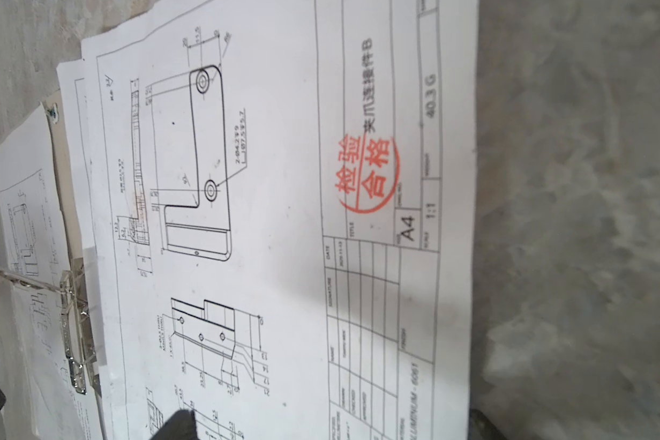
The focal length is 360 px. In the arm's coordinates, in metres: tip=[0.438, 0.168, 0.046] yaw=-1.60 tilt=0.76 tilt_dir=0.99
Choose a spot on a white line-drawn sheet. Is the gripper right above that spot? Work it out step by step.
White line-drawn sheet: pixel (277, 136)
Spot straight below the gripper: (374, 384)
Error right in the picture ~ -0.038 m
Error up in the picture ~ 0.075 m
Picture right, in the arm's axes = (cos(yaw), sin(yaw)) = (cos(-1.60), sin(-1.60)) = (-0.029, -1.000)
Picture up, in the arm's axes = (-sin(yaw), cos(yaw)) = (1.000, -0.029)
Move = error right * picture right + error up * picture up = -0.038 * (-0.029, -1.000) + 0.075 * (1.000, -0.029) = (0.076, 0.036) m
Target = tip + move = (0.438, 0.168) + (0.076, 0.036) = (0.514, 0.204) m
Length of the move = sqrt(0.076**2 + 0.036**2) = 0.084 m
Lined up (within 0.02 m)? 0.084 >= 0.02, so no
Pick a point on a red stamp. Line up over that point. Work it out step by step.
Red stamp: pixel (369, 158)
Spot straight below the gripper: (374, 384)
Error right in the picture ~ -0.001 m
Error up in the picture ~ 0.066 m
Picture right, in the arm's axes = (cos(yaw), sin(yaw)) = (cos(-1.60), sin(-1.60)) = (-0.029, -1.000)
Picture up, in the arm's axes = (-sin(yaw), cos(yaw)) = (1.000, -0.029)
Move = error right * picture right + error up * picture up = -0.001 * (-0.029, -1.000) + 0.066 * (1.000, -0.029) = (0.066, -0.001) m
Target = tip + move = (0.438, 0.168) + (0.066, -0.001) = (0.504, 0.167) m
Length of the move = sqrt(0.066**2 + (-0.001)**2) = 0.066 m
Lined up before the move (within 0.02 m)? 0.066 >= 0.02, so no
